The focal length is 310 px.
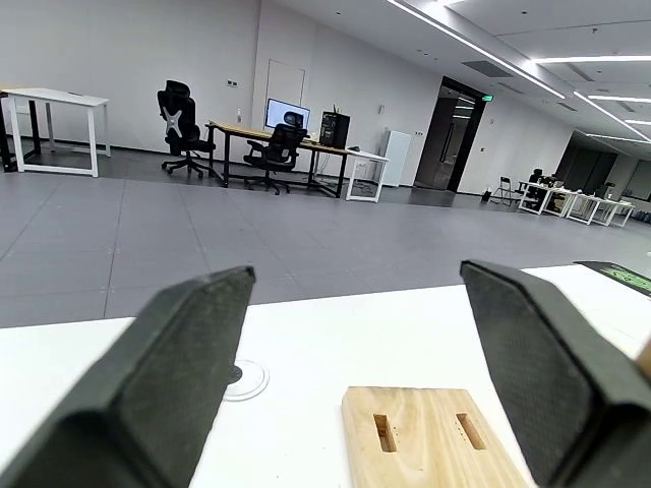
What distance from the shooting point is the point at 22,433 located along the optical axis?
0.244 m

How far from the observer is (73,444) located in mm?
44

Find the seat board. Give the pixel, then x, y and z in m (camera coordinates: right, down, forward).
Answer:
(427, 442), at (0.073, 0.157, 0.266)

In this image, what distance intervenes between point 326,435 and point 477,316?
0.262 m

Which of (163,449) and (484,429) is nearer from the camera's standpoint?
(163,449)

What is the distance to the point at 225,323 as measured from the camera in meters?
0.081

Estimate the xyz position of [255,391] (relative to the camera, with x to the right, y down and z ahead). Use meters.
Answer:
(-0.091, 0.139, 0.323)

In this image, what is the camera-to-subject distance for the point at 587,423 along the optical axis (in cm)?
4.9

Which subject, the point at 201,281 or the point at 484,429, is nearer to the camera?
the point at 201,281

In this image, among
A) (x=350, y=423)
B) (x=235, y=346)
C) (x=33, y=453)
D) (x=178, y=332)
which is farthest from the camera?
(x=350, y=423)

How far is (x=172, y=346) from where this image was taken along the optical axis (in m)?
0.058

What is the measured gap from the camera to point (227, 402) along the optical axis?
1.007 feet

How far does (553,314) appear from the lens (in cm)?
6.1

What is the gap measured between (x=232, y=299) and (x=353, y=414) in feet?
0.801

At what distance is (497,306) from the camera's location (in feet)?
0.253

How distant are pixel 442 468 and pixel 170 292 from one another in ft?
0.877

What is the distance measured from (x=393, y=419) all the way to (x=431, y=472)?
0.165 ft

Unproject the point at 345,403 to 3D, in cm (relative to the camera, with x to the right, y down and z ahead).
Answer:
(0.3, 14.4, 30.9)
